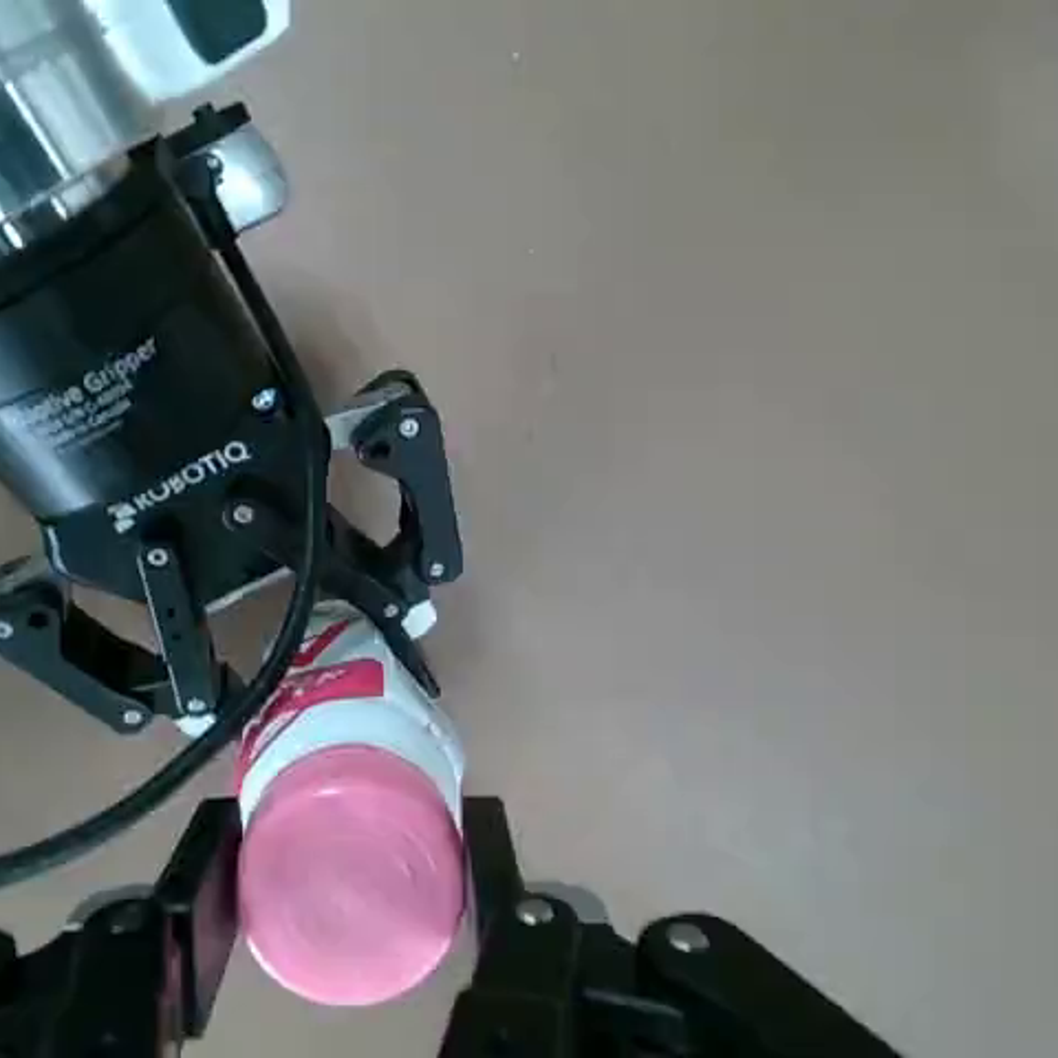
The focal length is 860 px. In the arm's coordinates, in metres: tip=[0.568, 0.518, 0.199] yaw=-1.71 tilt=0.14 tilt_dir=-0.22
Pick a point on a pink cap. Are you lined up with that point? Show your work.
Pink cap: pixel (344, 871)
Going straight down, the gripper lands at: (357, 831)
Gap right in the image ≈ -0.001 m
Gap up in the image ≈ 0.001 m
Image right, in the arm's axes = (cos(yaw), sin(yaw)) = (cos(-1.71), sin(-1.71)) = (-0.139, -0.990)
Image up, in the arm's axes = (-sin(yaw), cos(yaw)) = (0.990, -0.139)
Move = gap right × image right + gap up × image up = -0.001 × (-0.139, -0.990) + 0.001 × (0.990, -0.139) = (0.001, 0.001) m
Goal = tip + move = (0.568, 0.518) + (0.001, 0.001) = (0.569, 0.519) m
Length of the move = √(0.001² + 0.001²) = 0.001 m
Lined up (within 0.02 m)? 0.001 < 0.02, so yes
